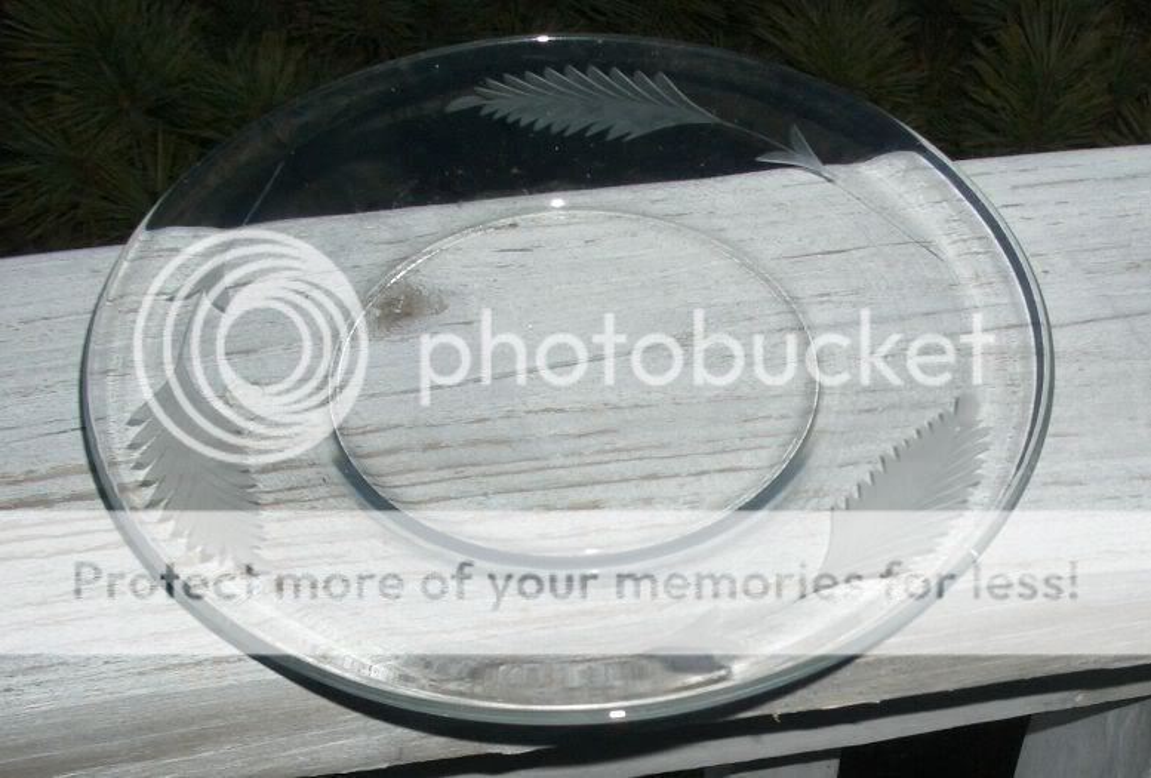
> Find the depth of the clear glass plate @ column 520, row 391. Use millimetres. No need to be exact. Say it as you would aloud.
four hundred seven millimetres
> Sanity check: how long is the clear glass plate @ column 520, row 391 really (millimetres)? No need to be exact. Say it as you would aloud.
two hundred five millimetres
